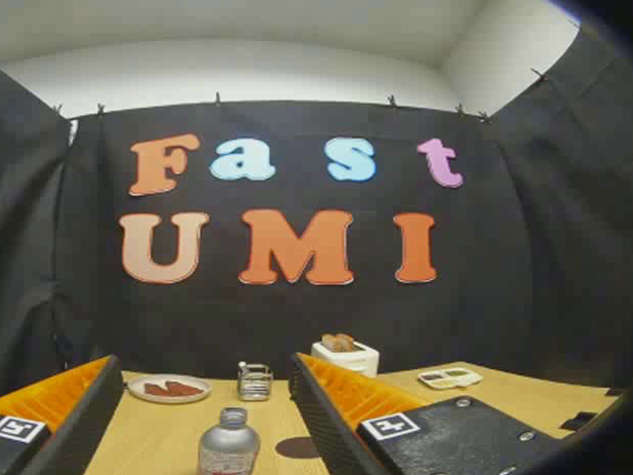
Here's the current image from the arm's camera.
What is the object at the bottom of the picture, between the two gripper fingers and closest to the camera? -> It is a bottle with a grey cap.
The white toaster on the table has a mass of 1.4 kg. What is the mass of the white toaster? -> The white toaster has a mass of 1.4 kg.
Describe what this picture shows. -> An open gripper with orange and black fingers faces a wooden table with a bottle, a plate of food, a toaster and a few other items, in front of a black curtain with colourful letters reading "Fast UMI".
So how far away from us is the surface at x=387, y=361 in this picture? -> 1.021m
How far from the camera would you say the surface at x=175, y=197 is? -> 1.056m
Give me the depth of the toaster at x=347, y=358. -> 0.714m
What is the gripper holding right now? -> Nothing, it's open and empty.
